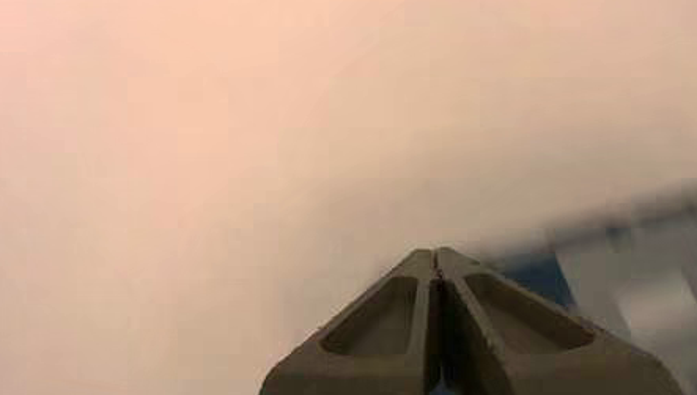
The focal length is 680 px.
depth of the spot at pixel (578, 369)
A: 1.8 inches
B: 3.3 inches
Answer: B
Estimate depth: the spot at pixel (81, 214).
A: 8.2 inches
B: 83.5 inches
C: 17.8 inches
D: 38.5 inches
Answer: C
Which is closest to the camera between the spot at pixel (328, 347) and the spot at pixel (95, 30)?
A: the spot at pixel (95, 30)
B: the spot at pixel (328, 347)
Answer: B
what depth is the spot at pixel (669, 312) at
A: 6.7 inches
B: 14.7 inches
Answer: B
Please identify which of the spot at pixel (394, 372) and the spot at pixel (18, 265) is nearest the camera.
A: the spot at pixel (18, 265)
B: the spot at pixel (394, 372)
Answer: B
Distance between the spot at pixel (95, 30) and the spot at pixel (578, 369) please
A: 32.5 inches
B: 19.6 inches
Answer: B
